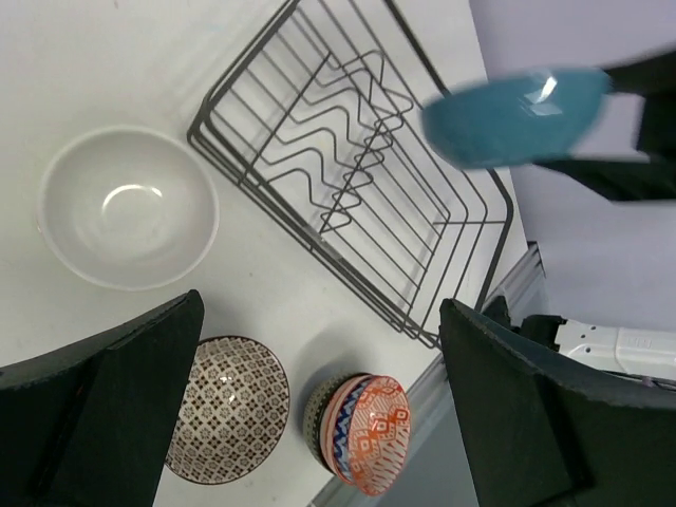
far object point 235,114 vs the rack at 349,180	the rack at 349,180
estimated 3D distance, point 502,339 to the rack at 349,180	17.5 inches
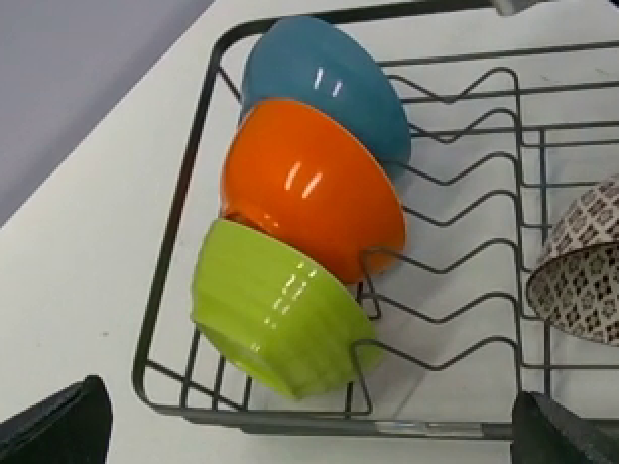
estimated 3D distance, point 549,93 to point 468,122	2.3 inches
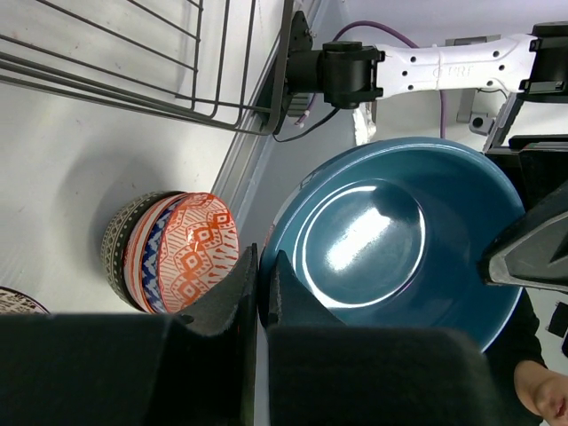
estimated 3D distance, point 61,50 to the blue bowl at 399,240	10.8 inches
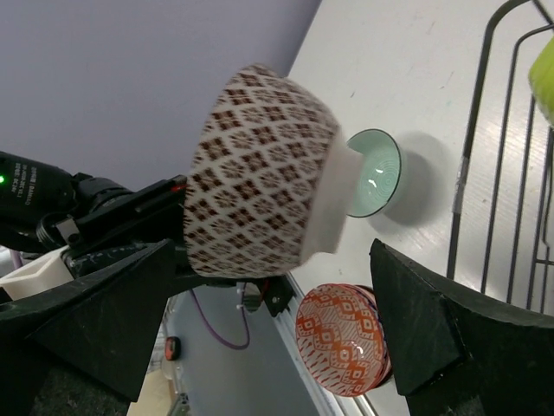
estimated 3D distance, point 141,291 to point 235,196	1.9 inches
